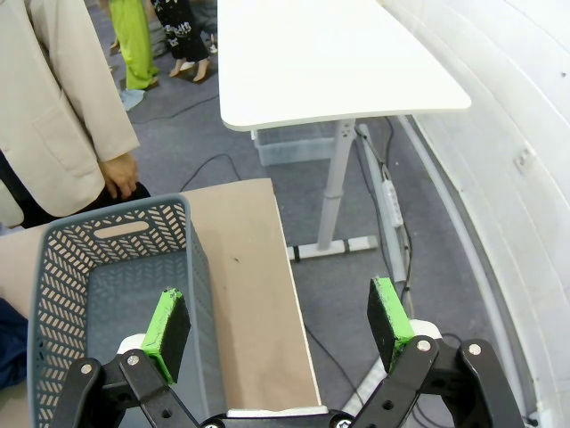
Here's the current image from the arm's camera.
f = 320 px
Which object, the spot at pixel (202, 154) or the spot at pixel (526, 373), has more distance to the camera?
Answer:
I'd go with the spot at pixel (202, 154).
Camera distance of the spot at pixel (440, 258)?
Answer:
It's 54.8 inches away.
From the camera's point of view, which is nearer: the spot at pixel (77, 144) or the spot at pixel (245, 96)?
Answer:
I'd say the spot at pixel (77, 144).
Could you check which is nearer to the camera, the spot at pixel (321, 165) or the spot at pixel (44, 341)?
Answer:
The spot at pixel (44, 341) is the nearer one.
